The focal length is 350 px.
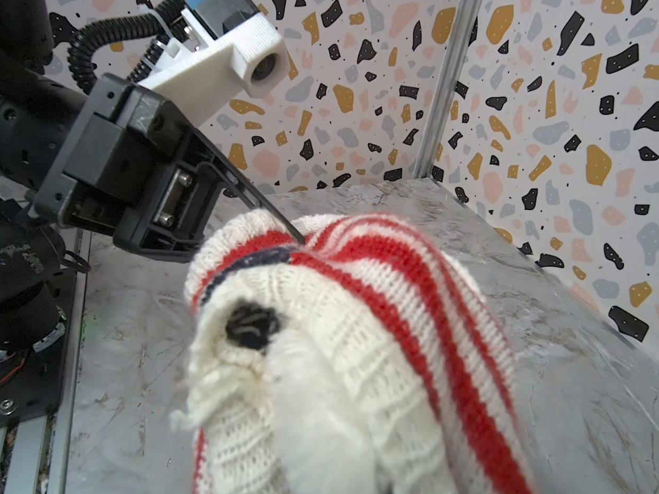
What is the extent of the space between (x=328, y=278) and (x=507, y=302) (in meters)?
0.545

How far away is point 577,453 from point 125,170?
49.0 cm

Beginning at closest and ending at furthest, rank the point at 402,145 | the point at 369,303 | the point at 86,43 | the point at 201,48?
the point at 369,303 < the point at 86,43 < the point at 201,48 < the point at 402,145

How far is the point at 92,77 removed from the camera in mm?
187

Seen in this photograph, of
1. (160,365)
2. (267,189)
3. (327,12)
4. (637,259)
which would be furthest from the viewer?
(267,189)

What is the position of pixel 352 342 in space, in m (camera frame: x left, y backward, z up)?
(-0.006, -0.082, -0.021)

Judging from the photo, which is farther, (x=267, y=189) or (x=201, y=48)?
(x=267, y=189)

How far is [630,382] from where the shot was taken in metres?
0.464

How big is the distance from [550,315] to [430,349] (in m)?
0.566

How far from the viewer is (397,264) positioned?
10.3cm

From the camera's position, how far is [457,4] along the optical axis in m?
0.730

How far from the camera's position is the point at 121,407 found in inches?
14.34

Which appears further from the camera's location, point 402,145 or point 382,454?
point 402,145

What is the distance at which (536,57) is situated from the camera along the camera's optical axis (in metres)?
0.630

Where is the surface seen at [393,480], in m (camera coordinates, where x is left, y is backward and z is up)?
(-0.012, -0.067, -0.042)

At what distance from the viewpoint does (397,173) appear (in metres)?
0.907

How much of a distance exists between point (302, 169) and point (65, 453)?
603 millimetres

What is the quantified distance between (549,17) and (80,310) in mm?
832

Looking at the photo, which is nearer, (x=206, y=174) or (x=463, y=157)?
(x=206, y=174)

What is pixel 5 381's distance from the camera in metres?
0.360

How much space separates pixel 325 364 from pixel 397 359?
0.017 metres

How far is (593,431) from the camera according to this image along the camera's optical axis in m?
0.402

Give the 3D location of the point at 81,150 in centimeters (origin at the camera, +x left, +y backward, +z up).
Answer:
(10.3, -15.3, 3.8)
